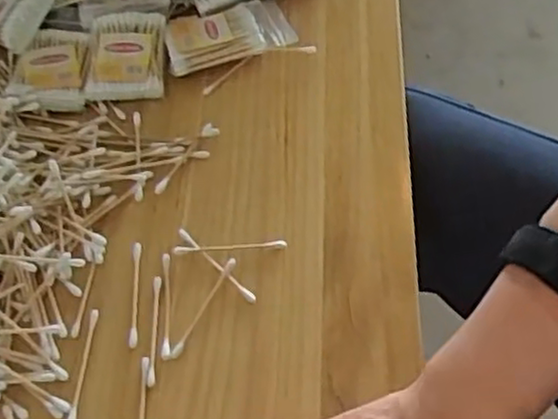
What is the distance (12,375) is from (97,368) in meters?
0.05

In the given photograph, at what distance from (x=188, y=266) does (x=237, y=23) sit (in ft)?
0.68

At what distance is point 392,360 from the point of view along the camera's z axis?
426 millimetres

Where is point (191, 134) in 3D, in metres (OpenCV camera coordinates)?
(-0.063, -0.054, 0.517)

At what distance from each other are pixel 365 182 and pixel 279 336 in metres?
0.13

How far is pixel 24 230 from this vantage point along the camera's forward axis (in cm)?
46.4

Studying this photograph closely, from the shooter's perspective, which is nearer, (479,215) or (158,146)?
(158,146)

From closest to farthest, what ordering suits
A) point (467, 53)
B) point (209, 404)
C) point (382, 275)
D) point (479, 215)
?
point (209, 404)
point (382, 275)
point (479, 215)
point (467, 53)

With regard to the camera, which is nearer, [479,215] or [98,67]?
[98,67]

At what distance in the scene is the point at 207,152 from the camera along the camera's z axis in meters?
0.51

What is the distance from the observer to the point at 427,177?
1.947 feet

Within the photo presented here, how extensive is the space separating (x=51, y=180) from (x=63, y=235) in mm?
38

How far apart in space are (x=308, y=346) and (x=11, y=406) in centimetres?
17.4

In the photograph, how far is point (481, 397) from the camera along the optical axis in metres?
0.34

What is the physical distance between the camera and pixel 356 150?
0.51 meters

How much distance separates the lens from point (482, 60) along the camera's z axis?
1.19 metres

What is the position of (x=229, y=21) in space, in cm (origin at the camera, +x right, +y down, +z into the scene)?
(-3.9, -14.6, 55.8)

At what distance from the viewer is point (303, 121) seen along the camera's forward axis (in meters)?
0.52

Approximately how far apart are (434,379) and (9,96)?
1.171ft

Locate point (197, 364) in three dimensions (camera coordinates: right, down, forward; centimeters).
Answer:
(-4.8, 9.2, 42.5)

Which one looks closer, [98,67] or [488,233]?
[98,67]

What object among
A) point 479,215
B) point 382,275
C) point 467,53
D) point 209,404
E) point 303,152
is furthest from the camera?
point 467,53

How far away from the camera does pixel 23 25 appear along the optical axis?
1.794ft
